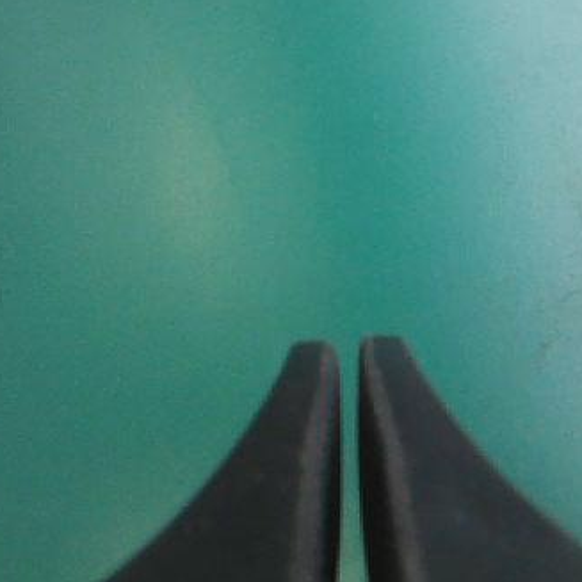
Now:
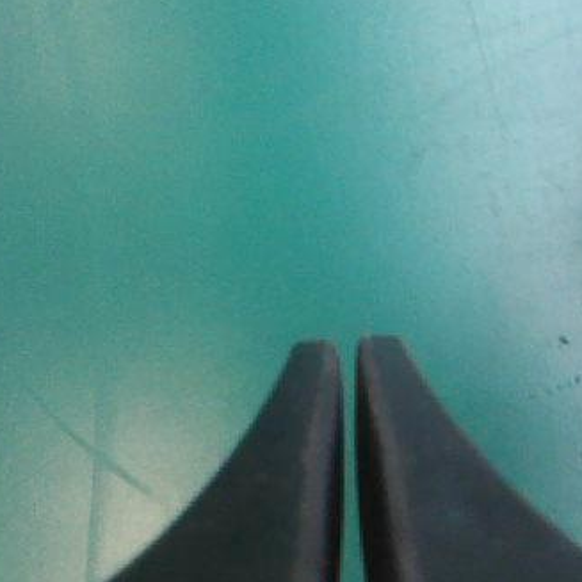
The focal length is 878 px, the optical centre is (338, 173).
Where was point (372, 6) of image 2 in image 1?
[499, 224]
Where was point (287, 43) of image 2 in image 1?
[430, 255]
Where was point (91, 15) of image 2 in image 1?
[274, 233]
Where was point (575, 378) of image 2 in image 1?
out of view
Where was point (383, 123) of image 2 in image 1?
[512, 321]
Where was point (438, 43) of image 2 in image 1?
[555, 254]
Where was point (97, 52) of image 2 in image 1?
[278, 263]
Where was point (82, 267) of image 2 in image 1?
hidden
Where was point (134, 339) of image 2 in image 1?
hidden
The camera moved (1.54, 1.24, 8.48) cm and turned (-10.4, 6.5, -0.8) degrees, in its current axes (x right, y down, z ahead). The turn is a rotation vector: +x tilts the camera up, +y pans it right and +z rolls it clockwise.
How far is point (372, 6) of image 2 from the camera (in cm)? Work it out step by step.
Match in image 1: (499, 224)
Lens distortion: small
Corrected for the turn = (499, 224) rotated by (10.4, -6.5, 0.8) degrees = (398, 66)
Disparity in y = 66 - 6 = 60 px
Pixels from centre = 66 - 173 = -107 px
Depth = (focal length * move down - pixels from centre * move ahead) / disparity = (878 * 1.24 - (-107) * 8.48) / 60 = (1088.72 - (-907.36)) / 60 = 1996.08 / 60 = 33.3 cm
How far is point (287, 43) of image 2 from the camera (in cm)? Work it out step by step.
Match in image 1: (430, 255)
Lens distortion: small
Corrected for the turn = (430, 255) rotated by (10.4, -6.5, 0.8) degrees = (330, 96)
Disparity in y = 96 - 43 = 53 px
Pixels from centre = 96 - 173 = -77 px
Depth = (focal length * move down - pixels from centre * move ahead) / disparity = (878 * 1.24 - (-77) * 8.48) / 53 = (1088.72 - (-652.96)) / 53 = 1741.68 / 53 = 32.9 cm
